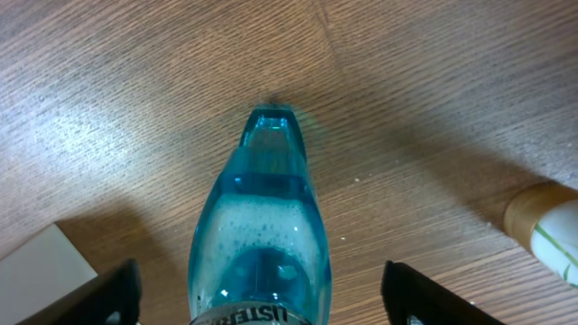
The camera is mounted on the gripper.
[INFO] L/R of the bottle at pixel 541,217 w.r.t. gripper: Right
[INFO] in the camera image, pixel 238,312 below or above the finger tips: Below
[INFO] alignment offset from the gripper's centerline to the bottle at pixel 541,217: 0.159 metres to the right; 0.034 metres down
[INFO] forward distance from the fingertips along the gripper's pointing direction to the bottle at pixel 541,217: 0.079 metres
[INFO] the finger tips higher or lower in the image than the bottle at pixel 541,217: Lower
